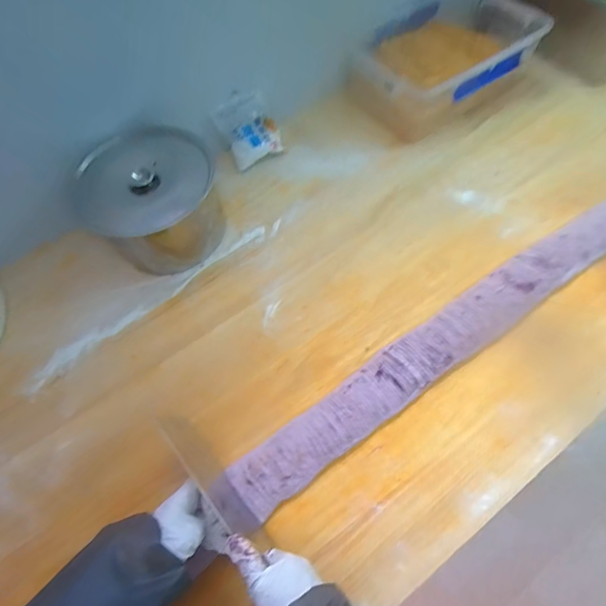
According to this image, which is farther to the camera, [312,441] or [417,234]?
[417,234]

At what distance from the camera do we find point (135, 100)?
556 millimetres

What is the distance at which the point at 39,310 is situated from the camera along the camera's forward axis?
0.619 m

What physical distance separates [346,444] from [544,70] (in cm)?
93.2

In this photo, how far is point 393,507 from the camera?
0.472 m

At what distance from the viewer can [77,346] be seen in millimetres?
584

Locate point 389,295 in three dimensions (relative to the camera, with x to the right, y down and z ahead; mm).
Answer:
(141, -12, 596)

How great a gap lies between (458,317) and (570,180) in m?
0.387

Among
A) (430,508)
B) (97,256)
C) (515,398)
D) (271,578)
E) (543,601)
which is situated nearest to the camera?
(271,578)

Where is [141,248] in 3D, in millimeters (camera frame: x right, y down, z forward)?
(-244, -82, 558)

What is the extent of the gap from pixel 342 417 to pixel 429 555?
18.8 centimetres

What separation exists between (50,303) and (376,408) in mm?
564

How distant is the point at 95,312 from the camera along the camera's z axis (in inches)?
23.31

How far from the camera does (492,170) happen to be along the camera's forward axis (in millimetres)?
702

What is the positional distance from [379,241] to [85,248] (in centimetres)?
49.6

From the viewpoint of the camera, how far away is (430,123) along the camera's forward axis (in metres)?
0.714

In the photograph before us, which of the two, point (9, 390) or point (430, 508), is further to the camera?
point (9, 390)

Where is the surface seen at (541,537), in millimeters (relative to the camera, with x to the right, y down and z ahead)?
(702, 691, 1086)

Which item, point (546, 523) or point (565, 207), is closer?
point (565, 207)

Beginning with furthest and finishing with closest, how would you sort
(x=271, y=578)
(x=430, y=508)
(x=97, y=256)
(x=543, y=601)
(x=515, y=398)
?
(x=543, y=601), (x=97, y=256), (x=515, y=398), (x=430, y=508), (x=271, y=578)

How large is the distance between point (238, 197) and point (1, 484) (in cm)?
57.1

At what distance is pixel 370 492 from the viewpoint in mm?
482

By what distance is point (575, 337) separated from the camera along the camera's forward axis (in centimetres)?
55.5
